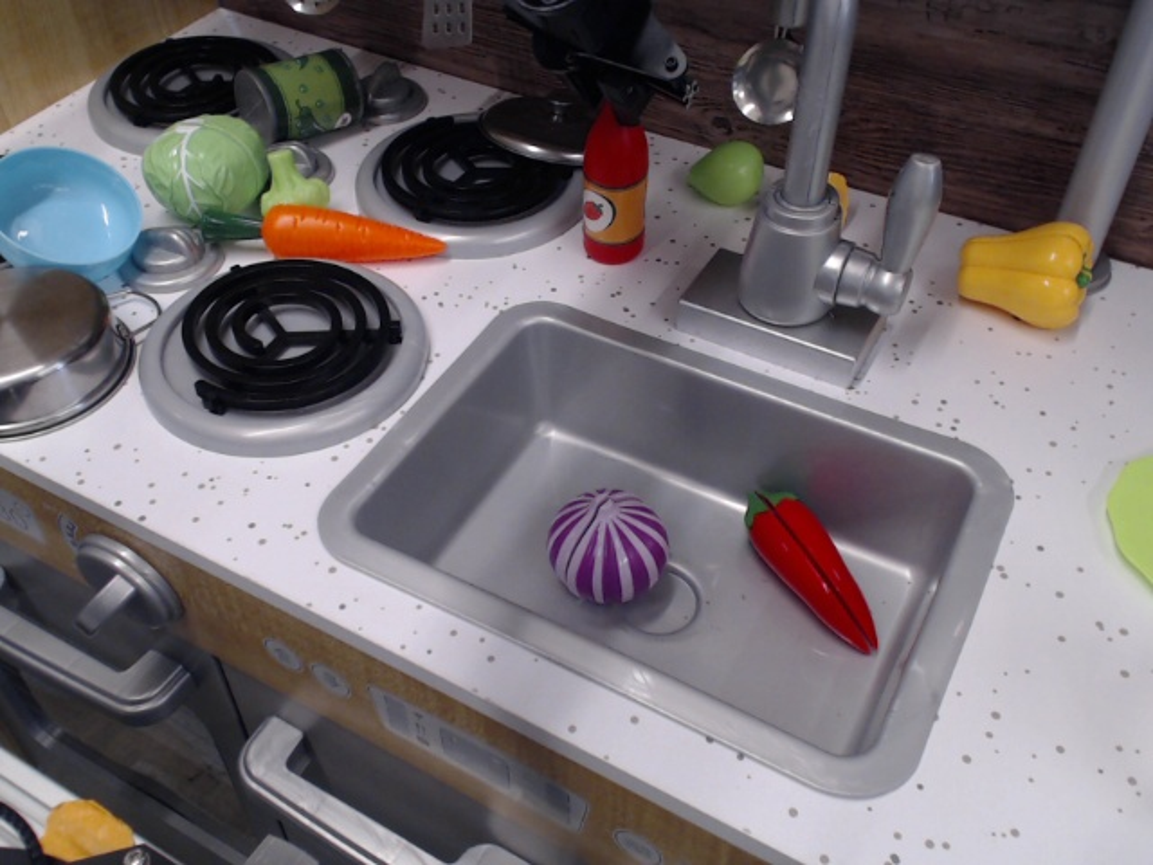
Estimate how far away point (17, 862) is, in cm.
26.1
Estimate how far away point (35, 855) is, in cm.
26.3
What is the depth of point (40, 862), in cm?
26.1
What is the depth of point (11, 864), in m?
0.261
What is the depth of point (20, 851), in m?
0.263
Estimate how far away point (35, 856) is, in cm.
26.2
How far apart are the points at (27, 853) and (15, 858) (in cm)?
0.3
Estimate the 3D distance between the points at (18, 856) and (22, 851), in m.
0.001
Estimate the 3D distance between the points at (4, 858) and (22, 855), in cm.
0.4
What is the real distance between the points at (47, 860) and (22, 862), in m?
0.006
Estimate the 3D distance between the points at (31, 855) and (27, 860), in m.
0.001
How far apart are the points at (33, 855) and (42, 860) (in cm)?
0.3
